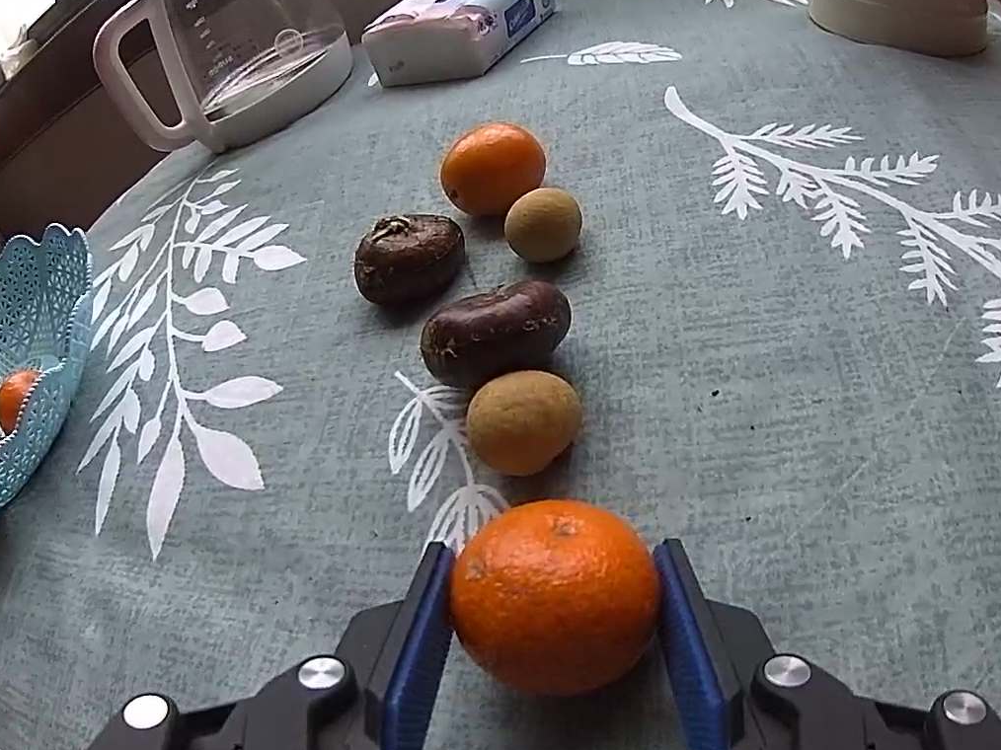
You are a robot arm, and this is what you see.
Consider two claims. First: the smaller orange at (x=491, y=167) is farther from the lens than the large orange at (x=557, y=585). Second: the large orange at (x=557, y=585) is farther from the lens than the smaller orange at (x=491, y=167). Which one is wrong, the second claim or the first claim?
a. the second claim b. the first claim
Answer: a. the second claim
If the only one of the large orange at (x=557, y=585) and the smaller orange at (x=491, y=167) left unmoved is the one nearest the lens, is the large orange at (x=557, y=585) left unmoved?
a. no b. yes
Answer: b. yes
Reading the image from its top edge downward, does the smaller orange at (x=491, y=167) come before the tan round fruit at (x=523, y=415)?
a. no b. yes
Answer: b. yes
